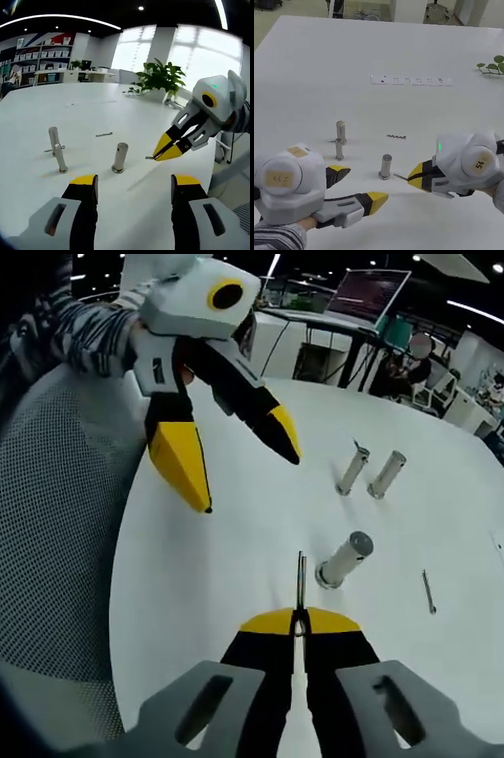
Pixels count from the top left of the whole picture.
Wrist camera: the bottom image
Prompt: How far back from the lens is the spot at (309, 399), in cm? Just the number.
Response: 40.2

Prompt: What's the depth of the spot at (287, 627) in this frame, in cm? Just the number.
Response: 8.6

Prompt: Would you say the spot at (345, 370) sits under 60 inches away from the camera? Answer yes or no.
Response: yes

